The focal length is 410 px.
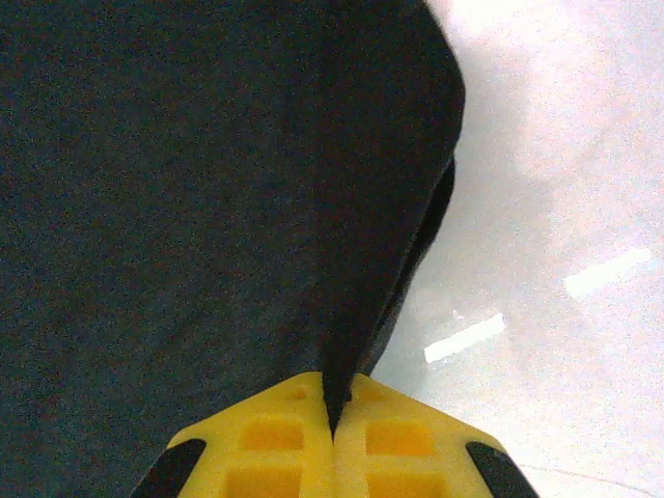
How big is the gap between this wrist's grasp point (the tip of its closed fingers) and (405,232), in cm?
4.8

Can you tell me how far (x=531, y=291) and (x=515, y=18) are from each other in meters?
0.07

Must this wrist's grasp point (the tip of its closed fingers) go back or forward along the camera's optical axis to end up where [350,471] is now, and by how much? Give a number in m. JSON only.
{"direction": "back", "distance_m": 0.038}

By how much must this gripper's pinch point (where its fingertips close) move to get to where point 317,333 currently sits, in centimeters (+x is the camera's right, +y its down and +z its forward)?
(-0.5, -0.5, 4.2)

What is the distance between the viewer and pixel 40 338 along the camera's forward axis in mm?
176

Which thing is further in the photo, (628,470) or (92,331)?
(92,331)

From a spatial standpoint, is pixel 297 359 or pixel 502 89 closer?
pixel 502 89

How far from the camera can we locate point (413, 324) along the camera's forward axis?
13.1cm

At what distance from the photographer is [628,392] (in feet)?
0.39

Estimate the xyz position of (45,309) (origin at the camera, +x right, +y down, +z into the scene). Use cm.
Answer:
(-12.0, 2.6, 17.0)

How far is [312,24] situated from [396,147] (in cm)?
3.9

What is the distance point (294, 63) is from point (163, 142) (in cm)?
5.2

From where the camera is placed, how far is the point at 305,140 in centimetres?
12.0

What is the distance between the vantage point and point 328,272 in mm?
130

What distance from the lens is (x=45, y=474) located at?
202 mm

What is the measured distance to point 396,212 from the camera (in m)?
0.12

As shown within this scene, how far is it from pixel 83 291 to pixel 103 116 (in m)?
0.07

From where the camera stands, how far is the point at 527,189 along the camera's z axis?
10.8 centimetres

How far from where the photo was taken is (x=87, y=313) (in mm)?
166

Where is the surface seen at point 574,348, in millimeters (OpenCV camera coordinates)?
(71, 29, 118)

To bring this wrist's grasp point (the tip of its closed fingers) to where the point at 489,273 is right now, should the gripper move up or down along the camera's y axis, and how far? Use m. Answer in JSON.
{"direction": "up", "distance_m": 0.027}

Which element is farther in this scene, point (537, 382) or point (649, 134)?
point (537, 382)

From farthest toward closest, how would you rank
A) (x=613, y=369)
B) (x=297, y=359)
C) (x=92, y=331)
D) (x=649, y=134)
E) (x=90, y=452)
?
(x=90, y=452)
(x=92, y=331)
(x=297, y=359)
(x=613, y=369)
(x=649, y=134)

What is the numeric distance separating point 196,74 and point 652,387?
0.528 ft

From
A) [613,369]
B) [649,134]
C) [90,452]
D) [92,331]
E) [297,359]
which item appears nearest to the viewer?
[649,134]

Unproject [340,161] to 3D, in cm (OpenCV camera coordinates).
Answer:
(0.3, -2.5, 11.8)

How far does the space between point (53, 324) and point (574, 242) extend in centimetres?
19.7
